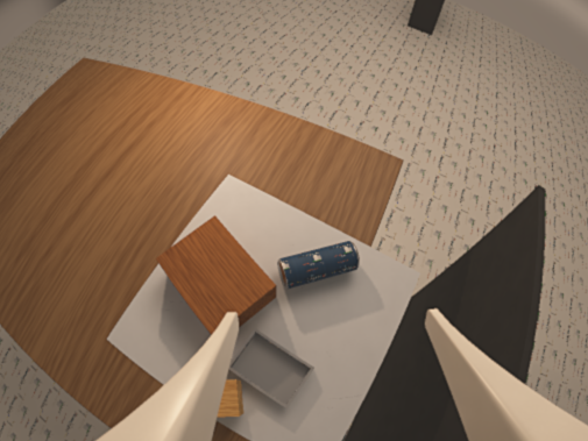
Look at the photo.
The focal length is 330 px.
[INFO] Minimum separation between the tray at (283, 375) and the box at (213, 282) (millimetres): 21 millimetres
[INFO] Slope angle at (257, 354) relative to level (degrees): 0 deg
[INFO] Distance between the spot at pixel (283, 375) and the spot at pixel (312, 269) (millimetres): 179 millimetres
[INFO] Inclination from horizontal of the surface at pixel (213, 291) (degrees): 0 deg
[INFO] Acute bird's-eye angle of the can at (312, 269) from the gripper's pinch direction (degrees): 17 deg
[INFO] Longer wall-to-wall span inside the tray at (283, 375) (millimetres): 105 millimetres
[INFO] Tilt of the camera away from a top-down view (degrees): 29 deg
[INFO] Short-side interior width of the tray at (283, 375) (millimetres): 70 millimetres
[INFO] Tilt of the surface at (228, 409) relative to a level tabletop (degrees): 0 deg
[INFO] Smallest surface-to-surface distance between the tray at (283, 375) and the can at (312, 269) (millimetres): 83 millimetres
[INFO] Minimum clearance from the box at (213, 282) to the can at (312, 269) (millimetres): 16 millimetres
